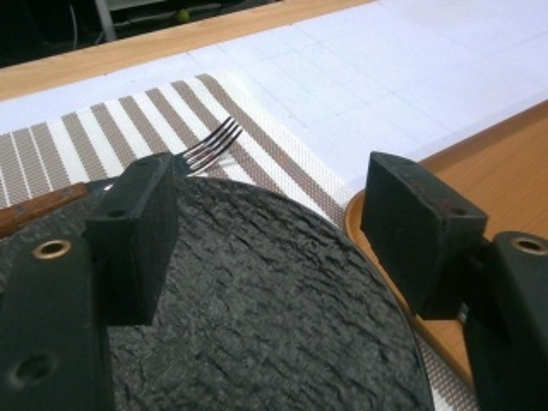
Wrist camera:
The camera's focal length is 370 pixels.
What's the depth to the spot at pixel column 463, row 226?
81 mm

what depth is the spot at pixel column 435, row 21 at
436 mm

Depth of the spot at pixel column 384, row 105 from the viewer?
314 mm

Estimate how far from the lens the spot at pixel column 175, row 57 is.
343 mm

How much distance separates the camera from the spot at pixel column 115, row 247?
76 mm

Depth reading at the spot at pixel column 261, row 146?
267 mm

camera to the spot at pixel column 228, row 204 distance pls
216 mm

